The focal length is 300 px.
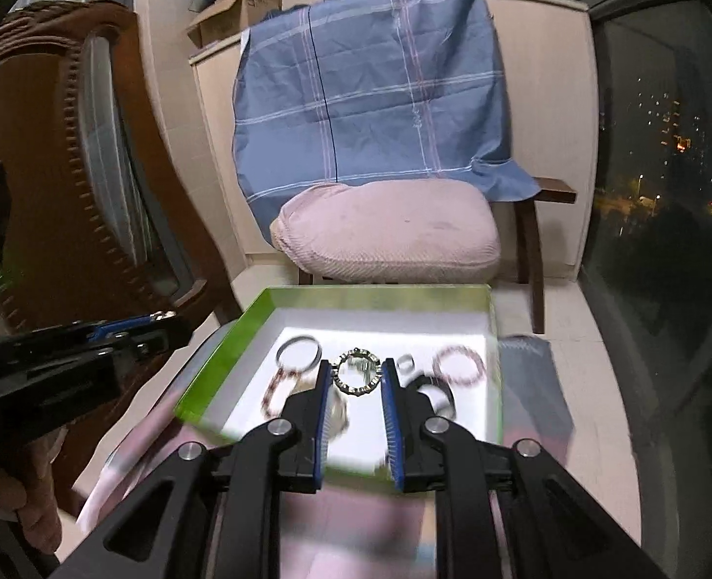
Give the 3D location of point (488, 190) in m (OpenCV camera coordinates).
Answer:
(0.352, -0.264, 0.720)

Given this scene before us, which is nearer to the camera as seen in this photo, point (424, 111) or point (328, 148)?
point (424, 111)

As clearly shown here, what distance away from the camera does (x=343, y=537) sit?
0.582 feet

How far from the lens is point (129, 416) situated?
256mm

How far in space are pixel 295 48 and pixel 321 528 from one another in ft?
3.940

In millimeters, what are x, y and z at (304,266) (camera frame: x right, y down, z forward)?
(-81, -37, 468)

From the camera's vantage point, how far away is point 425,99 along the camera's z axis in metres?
0.803

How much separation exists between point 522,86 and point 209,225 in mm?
1371

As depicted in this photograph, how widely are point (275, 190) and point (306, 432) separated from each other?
37.62 inches

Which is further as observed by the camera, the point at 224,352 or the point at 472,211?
the point at 472,211

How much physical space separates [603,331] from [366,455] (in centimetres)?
99.6

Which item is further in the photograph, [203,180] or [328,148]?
[203,180]

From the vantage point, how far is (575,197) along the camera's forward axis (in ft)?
2.170

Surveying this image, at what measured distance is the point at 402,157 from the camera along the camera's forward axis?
2.965ft

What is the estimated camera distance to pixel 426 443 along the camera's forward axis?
77mm

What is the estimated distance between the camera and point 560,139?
0.749 metres

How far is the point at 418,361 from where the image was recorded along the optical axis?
318 mm

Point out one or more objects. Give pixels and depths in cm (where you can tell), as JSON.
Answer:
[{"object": "dark window", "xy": [672, 170]}, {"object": "box", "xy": [373, 293], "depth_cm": 33.6}, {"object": "blue checked cloth", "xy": [368, 96], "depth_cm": 83.5}, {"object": "pink bracelet", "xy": [459, 364]}, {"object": "pink cushion", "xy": [388, 229], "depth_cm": 44.3}, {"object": "silver bangle", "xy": [299, 349]}]
